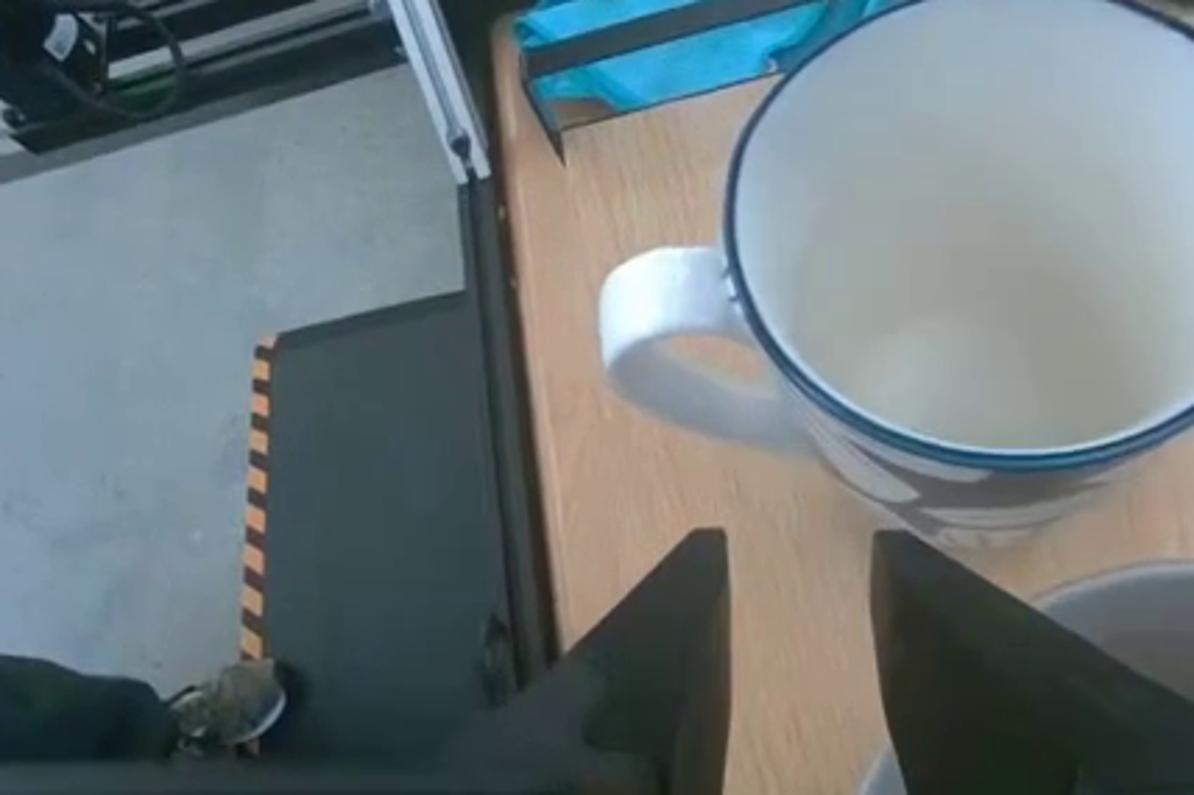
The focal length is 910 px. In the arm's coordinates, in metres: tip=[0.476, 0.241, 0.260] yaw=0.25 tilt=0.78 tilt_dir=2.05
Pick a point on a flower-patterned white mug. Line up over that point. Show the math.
Flower-patterned white mug: at (919, 207)
Where the gripper would land: (895, 743)
Gap right in the image ≈ 0.020 m
Gap up in the image ≈ 0.089 m
Image right, in the arm's axes = (cos(yaw), sin(yaw)) = (cos(0.25), sin(0.25)) = (0.969, 0.247)
Image up, in the arm's axes = (-sin(yaw), cos(yaw)) = (-0.247, 0.969)
Move = gap right × image right + gap up × image up = 0.020 × (0.969, 0.247) + 0.089 × (-0.247, 0.969) = (-0.003, 0.091) m
Target = tip + move = (0.476, 0.241) + (-0.003, 0.091) = (0.473, 0.332) m
Length of the move = √((-0.003)² + 0.091²) = 0.091 m
Lined up before the move (within 0.02 m)? 0.091 ≥ 0.02, so no
